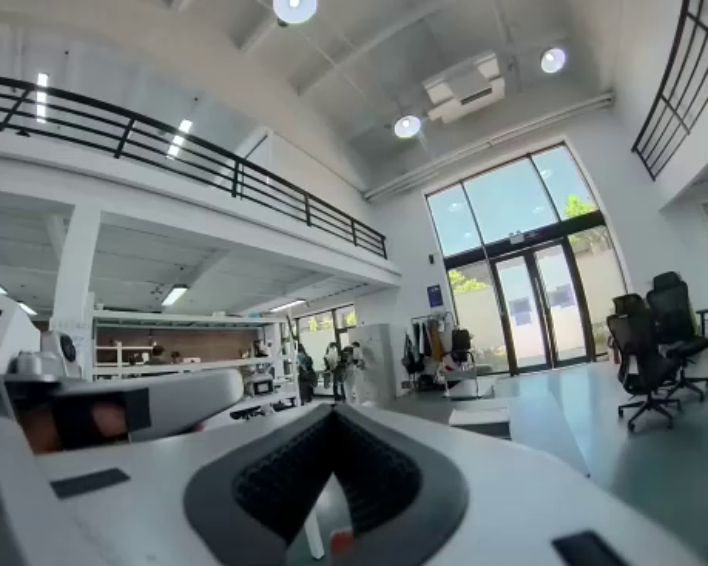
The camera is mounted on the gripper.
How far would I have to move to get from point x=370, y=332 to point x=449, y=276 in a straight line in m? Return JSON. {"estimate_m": 2.21}
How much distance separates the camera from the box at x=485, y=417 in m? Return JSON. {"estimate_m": 0.84}
